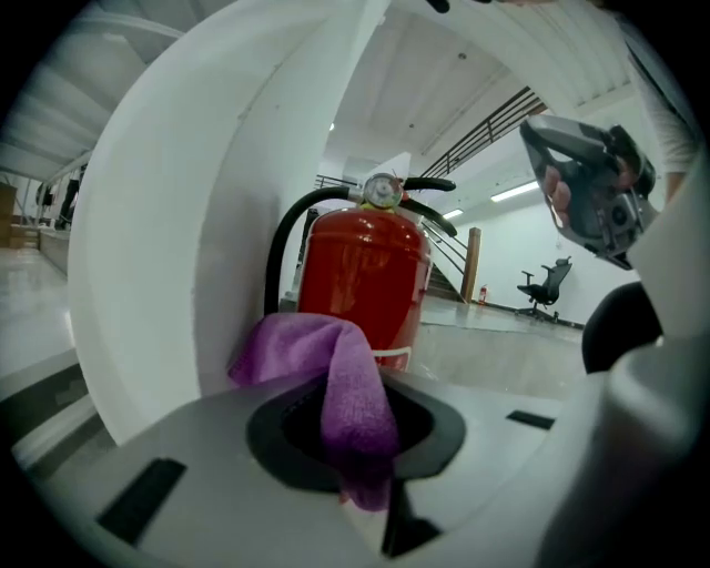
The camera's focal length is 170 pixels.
Query: Which is nearer in depth, the spot at pixel (395,343) or the spot at pixel (365,164)?
Result: The spot at pixel (395,343).
Query: Find a red extinguisher. Give the pixel, then the depth in m.
Result: (366,276), 0.118m
Query: Do you have the purple cloth in sight? True or false?
Result: True.
